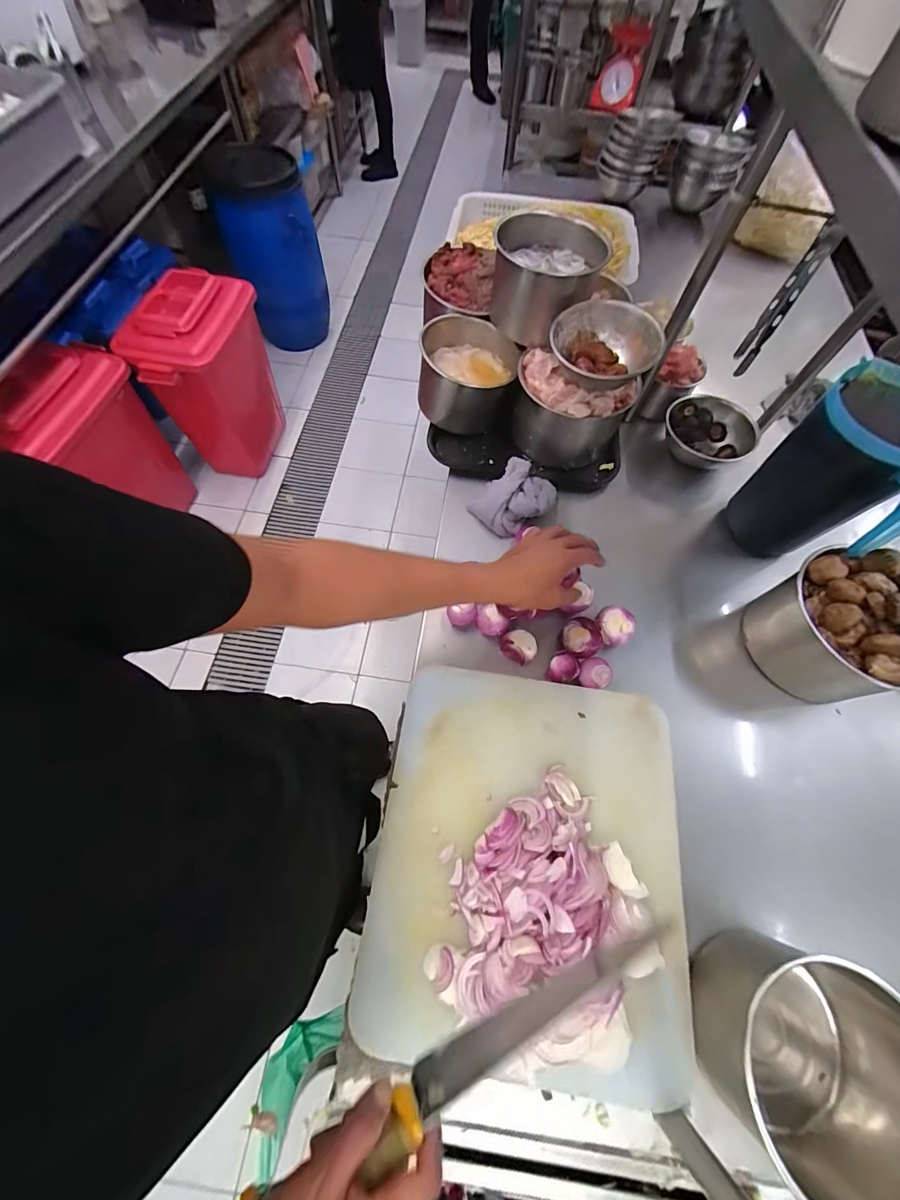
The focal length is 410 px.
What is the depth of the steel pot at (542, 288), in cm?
67.7
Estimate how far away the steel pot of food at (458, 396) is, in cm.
74.6
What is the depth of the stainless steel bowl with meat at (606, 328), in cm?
60.8
